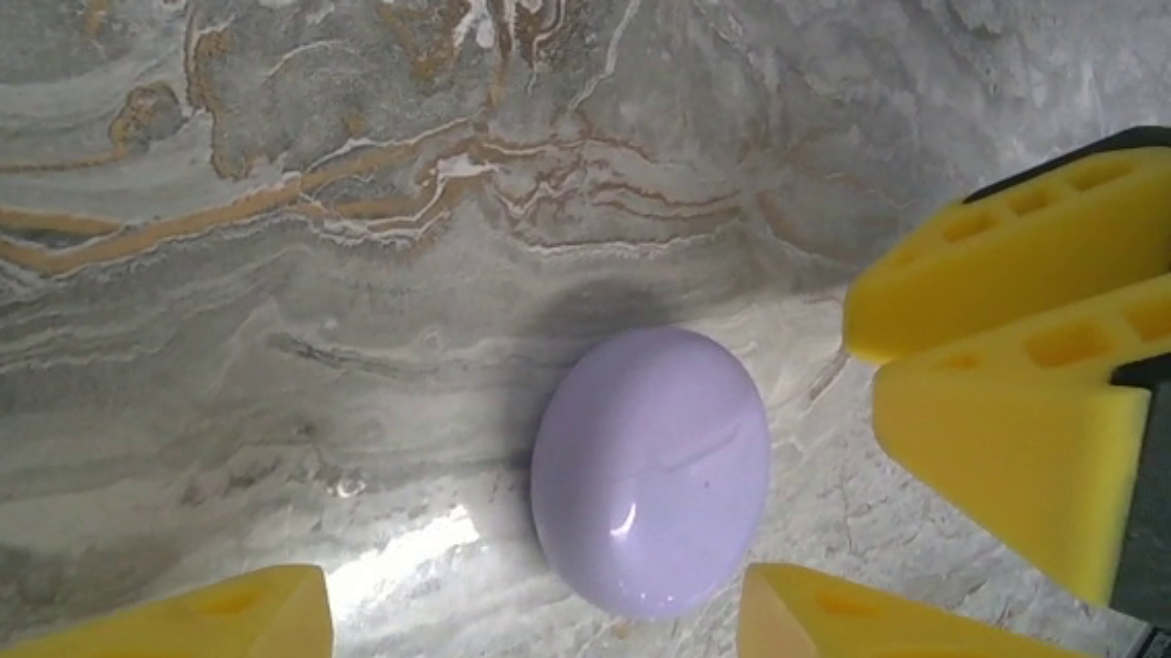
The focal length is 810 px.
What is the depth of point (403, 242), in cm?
12.2
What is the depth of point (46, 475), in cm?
9.4
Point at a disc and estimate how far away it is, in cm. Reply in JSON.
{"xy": [650, 469], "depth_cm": 12.7}
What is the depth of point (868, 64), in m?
0.20
